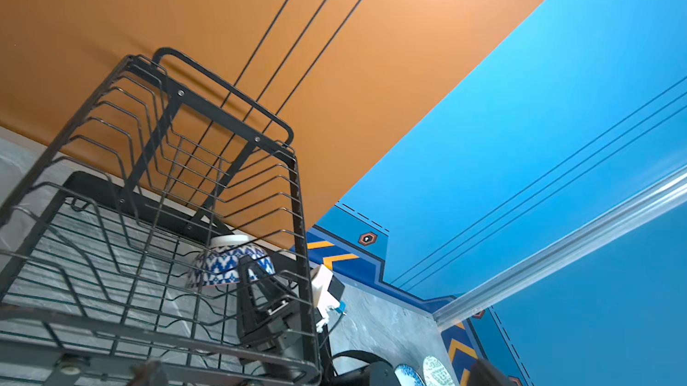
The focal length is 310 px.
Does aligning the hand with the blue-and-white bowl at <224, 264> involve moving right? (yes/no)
no
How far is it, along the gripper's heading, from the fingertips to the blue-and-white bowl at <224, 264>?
23.4 cm
